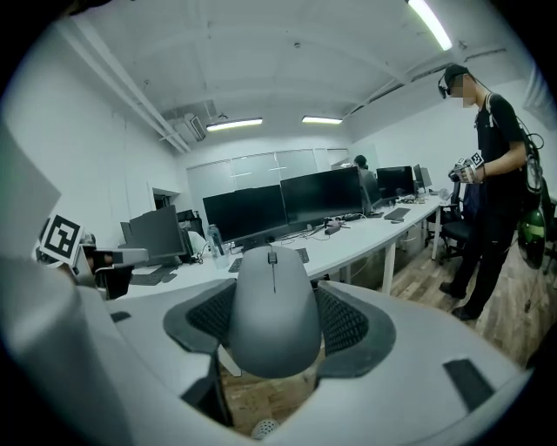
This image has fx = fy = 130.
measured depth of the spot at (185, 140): 258 centimeters
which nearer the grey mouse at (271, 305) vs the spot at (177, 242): the grey mouse at (271, 305)
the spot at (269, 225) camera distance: 93 centimeters
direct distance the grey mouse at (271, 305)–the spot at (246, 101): 389 centimeters
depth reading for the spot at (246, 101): 252 centimeters
